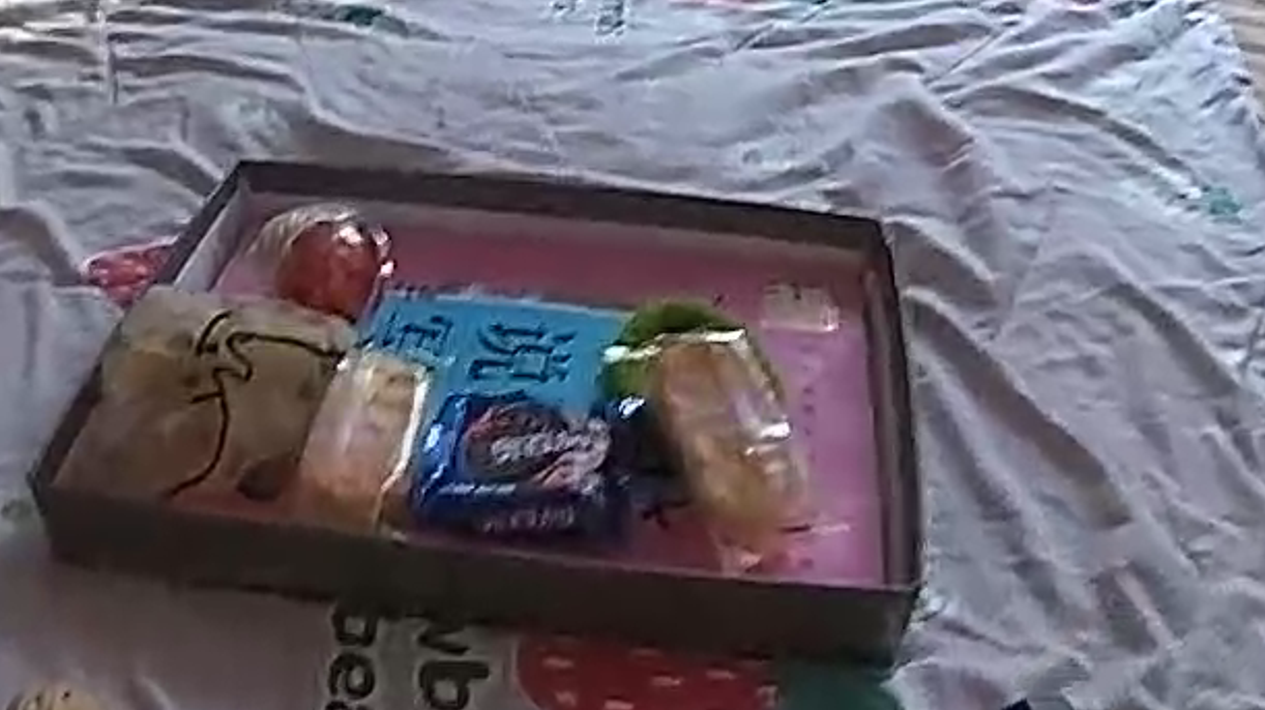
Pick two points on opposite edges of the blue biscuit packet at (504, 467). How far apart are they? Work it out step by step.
True size ≈ 7.0 cm
Opposite edges: (416, 463), (614, 472)
Size in pixels = √((614 - 416)² + (472 - 463)²) = 198 px
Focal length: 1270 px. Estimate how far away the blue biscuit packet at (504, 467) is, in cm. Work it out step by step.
Distance = focal length · true size / size in pixels = 1270 · 7.0 / 198 = 44.9 cm
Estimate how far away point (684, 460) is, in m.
0.42
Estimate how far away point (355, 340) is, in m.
0.48
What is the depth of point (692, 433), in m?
0.42
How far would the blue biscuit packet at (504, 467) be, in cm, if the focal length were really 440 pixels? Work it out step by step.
Distance = focal length · true size / size in pixels = 440 · 7.0 / 198 = 15.6 cm
